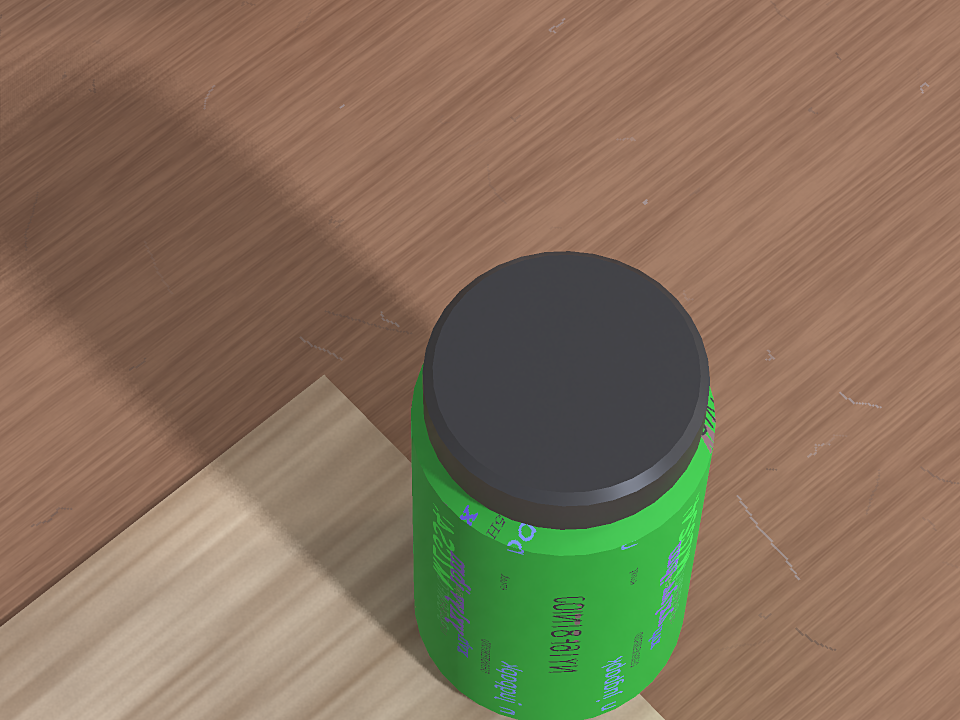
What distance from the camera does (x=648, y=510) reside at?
0.64 meters

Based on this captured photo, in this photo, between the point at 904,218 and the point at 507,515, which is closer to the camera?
the point at 507,515

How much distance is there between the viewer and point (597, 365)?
2.081 ft

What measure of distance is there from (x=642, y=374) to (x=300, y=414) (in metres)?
0.15

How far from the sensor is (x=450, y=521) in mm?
647

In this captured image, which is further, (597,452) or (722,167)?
(722,167)

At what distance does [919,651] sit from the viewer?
736mm

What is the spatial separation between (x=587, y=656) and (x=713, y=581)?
67 millimetres

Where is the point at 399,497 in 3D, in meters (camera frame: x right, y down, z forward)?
(-0.019, 0.032, 0.751)

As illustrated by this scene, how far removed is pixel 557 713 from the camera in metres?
0.71

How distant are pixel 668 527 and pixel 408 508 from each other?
0.12 metres

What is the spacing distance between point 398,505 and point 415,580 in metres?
0.04

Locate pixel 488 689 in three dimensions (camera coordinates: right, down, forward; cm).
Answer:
(0.2, 7.3, 71.0)

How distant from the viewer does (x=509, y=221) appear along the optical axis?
0.79 metres

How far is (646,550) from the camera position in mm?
647

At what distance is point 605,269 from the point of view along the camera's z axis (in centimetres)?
64.5

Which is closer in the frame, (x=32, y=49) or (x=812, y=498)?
(x=812, y=498)
